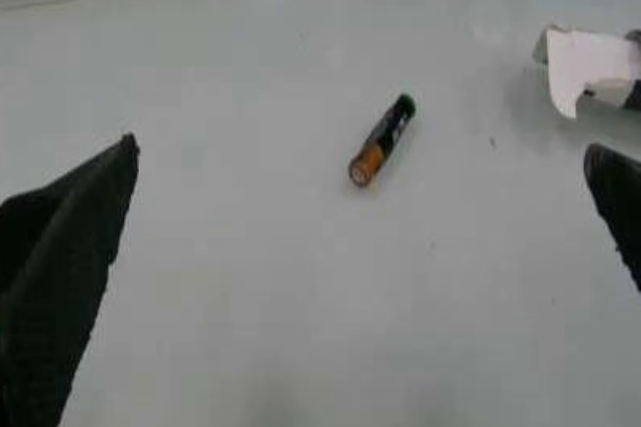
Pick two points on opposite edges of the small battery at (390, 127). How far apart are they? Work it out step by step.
True size ≈ 3.8 cm
Edges: (354, 182), (411, 98)
Apparent size = √((411 − 354)² + (182 − 98)²) = 102 px
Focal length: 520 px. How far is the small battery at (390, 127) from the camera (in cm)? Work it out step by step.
Depth = focal length × true size / apparent size = 520 × 3.8 / 102 = 19.4 cm
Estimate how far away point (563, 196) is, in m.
0.185
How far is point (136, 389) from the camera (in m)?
0.154
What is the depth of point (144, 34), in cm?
27.9
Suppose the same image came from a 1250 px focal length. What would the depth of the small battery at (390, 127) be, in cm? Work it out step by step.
Depth = focal length × true size / apparent size = 1250 × 3.8 / 102 = 46.6 cm
